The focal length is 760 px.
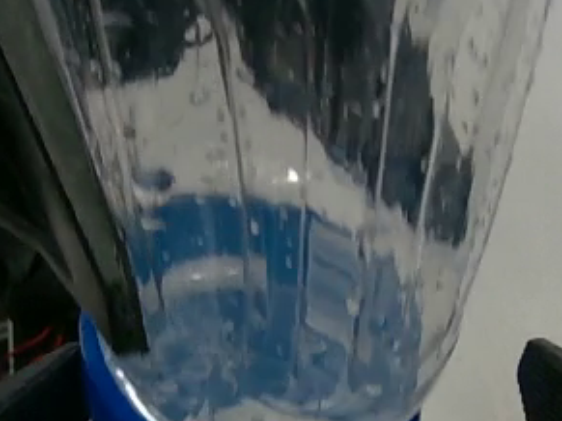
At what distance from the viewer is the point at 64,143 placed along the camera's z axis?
9.1 cm

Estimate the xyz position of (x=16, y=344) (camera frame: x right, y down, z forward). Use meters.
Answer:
(-0.181, 0.092, 0.522)

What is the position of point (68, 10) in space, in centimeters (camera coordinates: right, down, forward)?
(-2.3, -2.2, 8.6)

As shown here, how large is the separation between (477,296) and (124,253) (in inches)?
15.31

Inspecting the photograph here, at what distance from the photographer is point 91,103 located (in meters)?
0.089

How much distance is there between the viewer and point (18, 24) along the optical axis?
0.088m

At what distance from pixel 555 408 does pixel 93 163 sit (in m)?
0.086

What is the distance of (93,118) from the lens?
9.0cm

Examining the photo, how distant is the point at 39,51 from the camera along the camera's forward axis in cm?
8.9

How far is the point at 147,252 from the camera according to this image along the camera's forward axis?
0.095 m

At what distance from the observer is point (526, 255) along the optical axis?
0.461 metres

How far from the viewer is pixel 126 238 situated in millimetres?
94

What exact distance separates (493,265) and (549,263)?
33 mm

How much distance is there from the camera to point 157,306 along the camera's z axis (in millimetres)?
97

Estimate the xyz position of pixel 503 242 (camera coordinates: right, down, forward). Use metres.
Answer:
(0.139, 0.020, 0.471)
